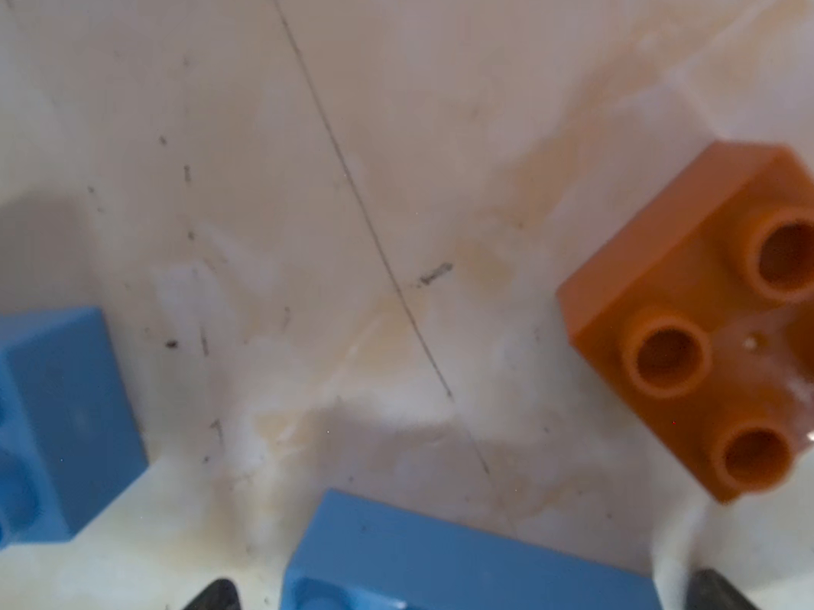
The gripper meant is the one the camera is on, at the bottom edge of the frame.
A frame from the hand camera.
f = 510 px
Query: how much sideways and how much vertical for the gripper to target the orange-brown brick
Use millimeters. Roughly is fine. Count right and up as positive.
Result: (32, 60)
